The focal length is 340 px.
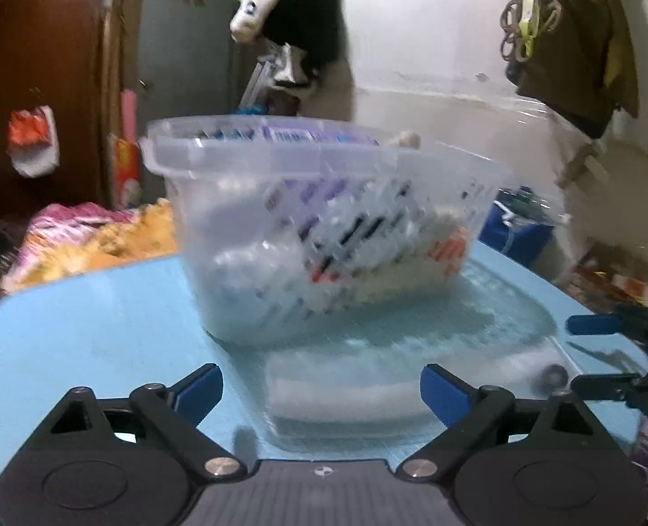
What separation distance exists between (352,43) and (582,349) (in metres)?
1.337

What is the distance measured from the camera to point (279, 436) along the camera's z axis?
0.153m

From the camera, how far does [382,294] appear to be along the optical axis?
0.832 ft

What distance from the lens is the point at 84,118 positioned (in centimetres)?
156.7

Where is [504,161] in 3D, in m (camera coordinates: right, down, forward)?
(0.485, -0.283, 0.782)

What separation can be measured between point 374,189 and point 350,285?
0.242 feet

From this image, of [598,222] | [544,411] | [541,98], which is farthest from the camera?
[598,222]

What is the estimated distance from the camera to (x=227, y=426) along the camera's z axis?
15.4 centimetres

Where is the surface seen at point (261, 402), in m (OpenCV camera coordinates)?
(-0.035, 0.077, 0.171)

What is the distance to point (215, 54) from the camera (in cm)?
214.3

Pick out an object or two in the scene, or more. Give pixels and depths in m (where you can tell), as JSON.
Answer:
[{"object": "purple package", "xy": [315, 136]}, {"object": "clear slotted plastic basket", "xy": [320, 233]}, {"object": "flat clear plastic lid", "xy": [388, 363]}, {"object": "pale blue table", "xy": [95, 323], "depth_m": 0.202}]

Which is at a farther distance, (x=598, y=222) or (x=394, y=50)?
(x=394, y=50)

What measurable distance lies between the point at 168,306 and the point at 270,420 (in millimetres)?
126

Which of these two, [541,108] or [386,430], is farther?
[541,108]

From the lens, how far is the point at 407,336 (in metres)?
0.238

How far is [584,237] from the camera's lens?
609 mm

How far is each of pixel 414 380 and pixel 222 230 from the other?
147 millimetres

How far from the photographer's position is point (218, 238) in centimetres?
16.4
